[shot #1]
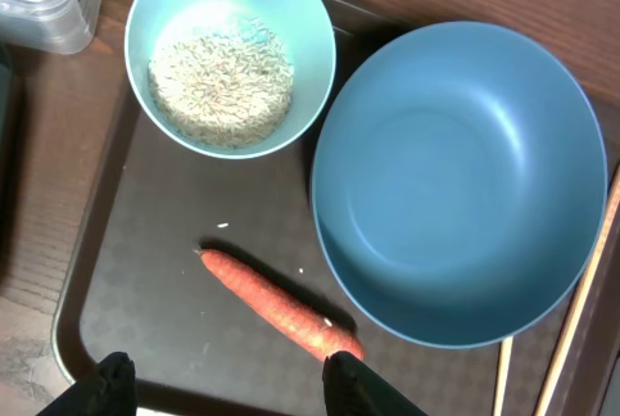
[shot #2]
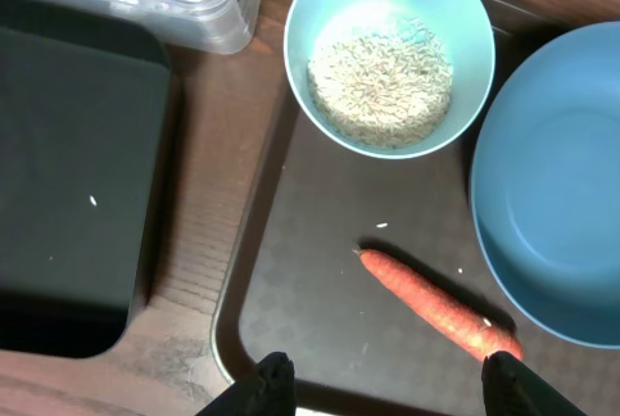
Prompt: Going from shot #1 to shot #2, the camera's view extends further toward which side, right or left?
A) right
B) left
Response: B

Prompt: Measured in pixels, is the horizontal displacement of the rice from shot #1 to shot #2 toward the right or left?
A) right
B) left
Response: A

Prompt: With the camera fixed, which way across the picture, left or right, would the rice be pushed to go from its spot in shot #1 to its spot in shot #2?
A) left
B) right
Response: B

